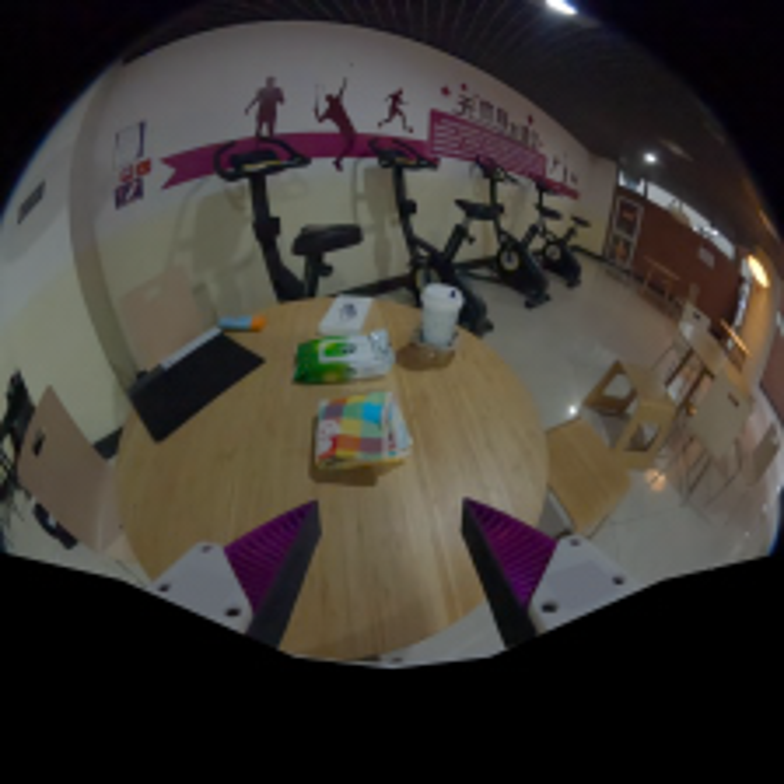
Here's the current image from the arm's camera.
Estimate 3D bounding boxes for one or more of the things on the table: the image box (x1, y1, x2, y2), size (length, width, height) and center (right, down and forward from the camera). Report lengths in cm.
colorful plaid cloth: [315, 392, 413, 469], [15.0, 11.8, 5.7], [-4.7, 6.7, 49.3] cm

